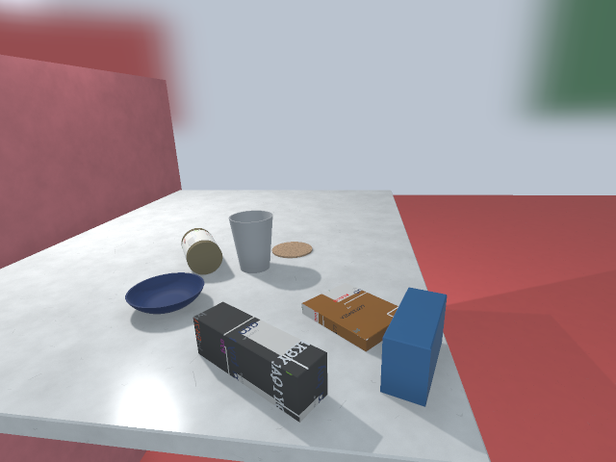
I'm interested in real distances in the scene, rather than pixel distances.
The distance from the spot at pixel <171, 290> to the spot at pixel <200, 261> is 8.3 centimetres.
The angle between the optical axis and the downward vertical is 71°.
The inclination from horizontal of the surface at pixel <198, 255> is 90°.
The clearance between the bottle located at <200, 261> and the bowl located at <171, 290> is 3.7 centimetres.
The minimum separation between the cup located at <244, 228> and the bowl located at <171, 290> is 9.5 centimetres.
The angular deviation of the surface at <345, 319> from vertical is 90°.
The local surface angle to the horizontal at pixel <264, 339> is 0°.
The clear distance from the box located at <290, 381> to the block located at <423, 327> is 5.9 centimetres.
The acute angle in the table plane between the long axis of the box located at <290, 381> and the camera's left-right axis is 39°.
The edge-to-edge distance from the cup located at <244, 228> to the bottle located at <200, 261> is 2.8 centimetres.
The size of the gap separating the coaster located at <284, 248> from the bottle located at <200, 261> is 12.2 centimetres.
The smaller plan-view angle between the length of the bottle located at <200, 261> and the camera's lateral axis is 65°.
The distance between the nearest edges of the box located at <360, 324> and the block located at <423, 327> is 1.2 centimetres.
